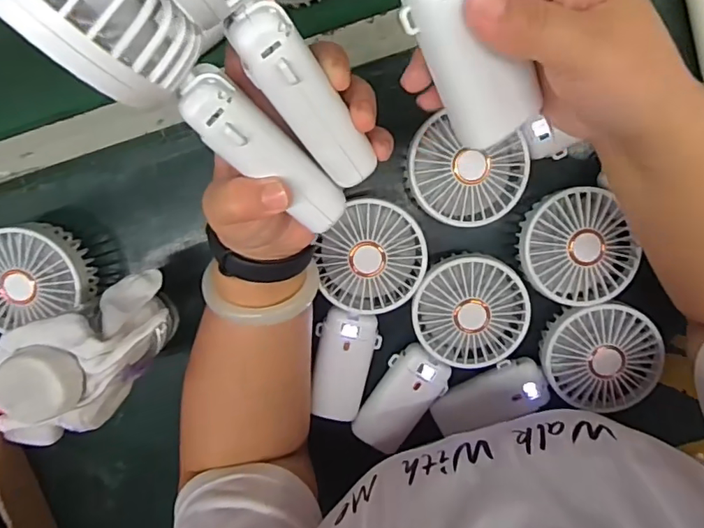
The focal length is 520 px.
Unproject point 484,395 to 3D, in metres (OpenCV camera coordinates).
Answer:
(0.108, 0.107, 0.420)

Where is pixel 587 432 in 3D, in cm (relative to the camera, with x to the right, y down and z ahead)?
(13.6, 9.7, 29.6)

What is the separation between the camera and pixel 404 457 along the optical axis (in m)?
0.328

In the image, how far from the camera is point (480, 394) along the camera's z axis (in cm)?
42.1

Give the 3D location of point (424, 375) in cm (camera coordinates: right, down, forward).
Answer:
(5.9, 8.9, 41.6)

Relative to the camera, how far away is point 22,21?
17.1 cm

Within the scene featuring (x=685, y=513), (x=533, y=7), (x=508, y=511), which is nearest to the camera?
(x=533, y=7)

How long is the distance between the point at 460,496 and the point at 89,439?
336 mm

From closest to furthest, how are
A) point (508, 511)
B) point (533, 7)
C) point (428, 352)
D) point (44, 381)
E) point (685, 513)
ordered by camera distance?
point (533, 7)
point (685, 513)
point (508, 511)
point (44, 381)
point (428, 352)

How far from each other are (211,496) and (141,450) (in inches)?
6.12

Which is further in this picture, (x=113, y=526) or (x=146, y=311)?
(x=113, y=526)

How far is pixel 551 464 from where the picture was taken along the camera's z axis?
0.282 meters

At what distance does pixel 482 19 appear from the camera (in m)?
0.203

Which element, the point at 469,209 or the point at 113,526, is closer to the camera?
the point at 469,209

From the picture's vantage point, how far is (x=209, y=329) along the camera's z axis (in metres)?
0.352

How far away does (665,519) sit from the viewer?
238 mm

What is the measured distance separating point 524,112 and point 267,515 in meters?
0.277

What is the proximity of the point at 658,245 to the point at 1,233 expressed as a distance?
1.484ft

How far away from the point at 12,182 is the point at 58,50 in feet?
1.027

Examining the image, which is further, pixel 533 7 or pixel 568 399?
pixel 568 399

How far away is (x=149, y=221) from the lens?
0.451m

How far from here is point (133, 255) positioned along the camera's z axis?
440 millimetres

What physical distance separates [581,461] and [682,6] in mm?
344
